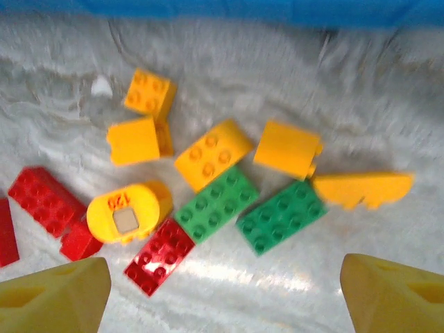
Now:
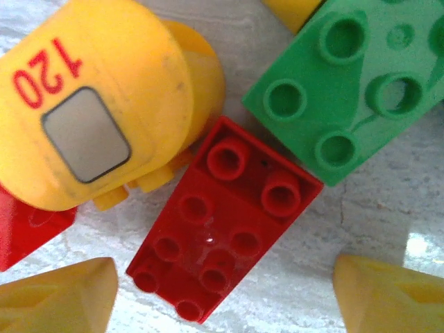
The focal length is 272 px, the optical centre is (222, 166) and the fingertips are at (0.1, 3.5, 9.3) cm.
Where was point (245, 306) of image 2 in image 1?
[170, 298]
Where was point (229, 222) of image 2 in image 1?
[165, 254]
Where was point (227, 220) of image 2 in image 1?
[164, 253]
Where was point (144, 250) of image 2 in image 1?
[133, 262]
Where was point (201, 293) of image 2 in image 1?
[151, 281]
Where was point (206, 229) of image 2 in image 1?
[157, 256]
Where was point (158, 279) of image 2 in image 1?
[136, 274]
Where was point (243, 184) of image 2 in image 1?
[171, 241]
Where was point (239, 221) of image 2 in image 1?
[168, 254]
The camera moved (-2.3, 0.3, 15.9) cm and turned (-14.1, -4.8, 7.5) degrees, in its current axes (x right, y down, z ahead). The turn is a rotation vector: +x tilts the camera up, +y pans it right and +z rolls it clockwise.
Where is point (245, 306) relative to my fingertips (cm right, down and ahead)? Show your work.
Same point in image 1: (170, 298)
Lens distortion: small
With the camera's turn undone = (170, 298) rotated by (14.1, 4.8, -7.5) degrees = (208, 226)
Parallax in y = 226 - 306 = -80 px
Pixels from centre = 226 - 166 = 60 px
Depth = (focal length * move down - pixels from centre * move ahead) / parallax = (272 * 0.3 - 60 * 15.9) / (-80) = (81.6 - 954) / (-80) = -872.4 / (-80) = 10.9 cm
Right of the camera = (x - centre x) * depth / focal length = (245 - 222) * 10.9 / 272 = 0.9 cm
Down from the camera = (y - centre y) * depth / focal length = (306 - 166) * 10.9 / 272 = 5.6 cm
Offset = (right, down, depth) - fingertips = (0.9, 5.6, 10.9) - (0.1, 3.5, 9.3) = (0.8, 2.1, 1.6) cm
If I closed now, would that point be between the fingertips? no
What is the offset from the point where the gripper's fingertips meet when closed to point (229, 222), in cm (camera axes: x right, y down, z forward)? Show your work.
Same point in image 1: (165, 254)
Lens distortion: small
With the camera's turn undone = (165, 254) rotated by (14.1, 4.8, -7.5) degrees = (198, 188)
Parallax in y = 188 - 222 = -34 px
Pixels from centre = 188 - 166 = 22 px
Depth = (focal length * move down - pixels from centre * move ahead) / parallax = (272 * 0.3 - 22 * 15.9) / (-34) = (81.6 - 349.8) / (-34) = -268.2 / (-34) = 7.9 cm
Right of the camera = (x - centre x) * depth / focal length = (229 - 222) * 7.9 / 272 = 0.2 cm
Down from the camera = (y - centre y) * depth / focal length = (222 - 166) * 7.9 / 272 = 1.6 cm
Offset = (right, down, depth) - fingertips = (0.2, 1.6, 7.9) - (0.1, 3.5, 9.3) = (0.1, -1.9, -1.4) cm
If I closed now, would that point be between the fingertips? no
